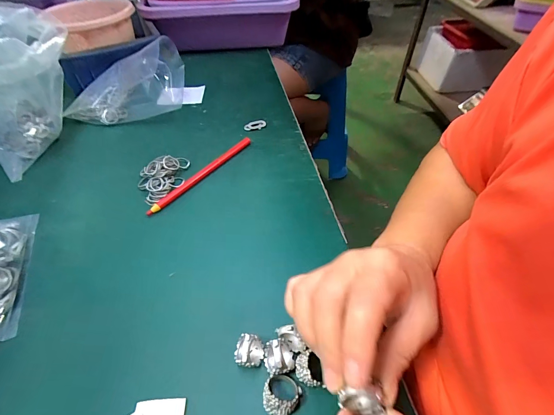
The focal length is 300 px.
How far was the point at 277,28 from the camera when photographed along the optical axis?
0.581 meters

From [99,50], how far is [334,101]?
2.650 feet

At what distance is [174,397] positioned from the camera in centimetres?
22.2

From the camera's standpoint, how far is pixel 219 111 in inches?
19.18

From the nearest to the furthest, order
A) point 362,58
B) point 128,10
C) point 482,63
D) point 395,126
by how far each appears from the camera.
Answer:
1. point 128,10
2. point 482,63
3. point 395,126
4. point 362,58

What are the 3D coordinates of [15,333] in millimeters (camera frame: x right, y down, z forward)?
(-229, 110, 260)

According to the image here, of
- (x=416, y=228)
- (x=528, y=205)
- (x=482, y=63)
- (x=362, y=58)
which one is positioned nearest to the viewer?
(x=528, y=205)

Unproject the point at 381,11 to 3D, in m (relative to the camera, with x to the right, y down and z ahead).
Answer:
(0.690, -1.295, 1.962)

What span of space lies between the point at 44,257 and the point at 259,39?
0.530 meters

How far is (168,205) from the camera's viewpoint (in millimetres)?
349

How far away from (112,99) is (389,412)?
538mm

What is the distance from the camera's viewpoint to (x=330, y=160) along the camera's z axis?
1308mm

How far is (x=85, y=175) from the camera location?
0.393 meters

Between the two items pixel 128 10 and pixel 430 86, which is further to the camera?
pixel 430 86

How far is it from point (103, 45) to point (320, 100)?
28.60 inches

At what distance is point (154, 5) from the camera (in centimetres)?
54.3

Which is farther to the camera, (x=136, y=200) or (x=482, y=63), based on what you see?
(x=482, y=63)

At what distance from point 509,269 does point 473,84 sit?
1.509 metres

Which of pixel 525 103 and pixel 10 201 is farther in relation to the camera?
pixel 10 201

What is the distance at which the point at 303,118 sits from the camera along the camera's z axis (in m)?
1.062

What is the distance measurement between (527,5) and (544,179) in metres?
1.159

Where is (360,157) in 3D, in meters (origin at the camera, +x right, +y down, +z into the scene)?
(0.401, -0.241, 1.419)

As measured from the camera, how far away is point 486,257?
181mm
